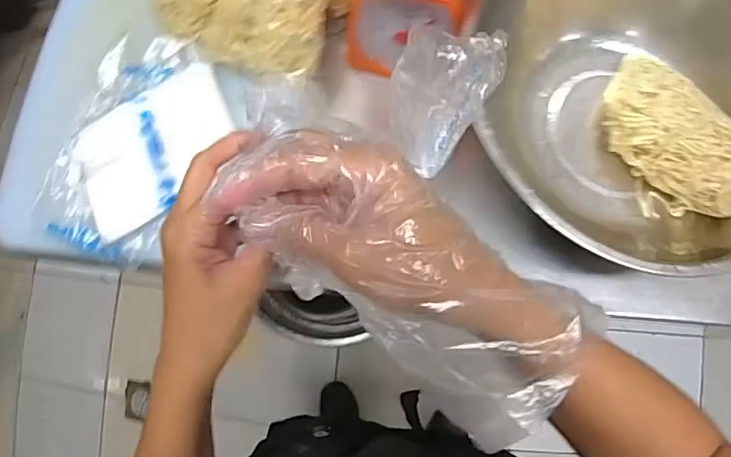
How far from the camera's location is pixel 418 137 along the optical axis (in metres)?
0.342

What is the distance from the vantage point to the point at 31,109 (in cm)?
57.9

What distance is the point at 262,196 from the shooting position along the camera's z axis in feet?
0.843

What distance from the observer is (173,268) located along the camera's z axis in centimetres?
30.2

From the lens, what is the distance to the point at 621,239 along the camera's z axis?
53.6 centimetres

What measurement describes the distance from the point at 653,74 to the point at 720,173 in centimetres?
11.9

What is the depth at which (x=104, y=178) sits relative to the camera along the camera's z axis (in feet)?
1.743

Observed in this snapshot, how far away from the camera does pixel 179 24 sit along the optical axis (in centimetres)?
55.2

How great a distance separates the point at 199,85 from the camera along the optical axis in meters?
0.560

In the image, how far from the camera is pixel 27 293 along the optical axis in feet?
4.810

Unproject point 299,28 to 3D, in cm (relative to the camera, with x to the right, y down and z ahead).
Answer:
(-6.1, -18.2, 50.6)

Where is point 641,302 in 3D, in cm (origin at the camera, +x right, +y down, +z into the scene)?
(26.1, 6.8, 50.4)

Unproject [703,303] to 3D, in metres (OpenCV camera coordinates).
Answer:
(0.333, 0.070, 0.503)
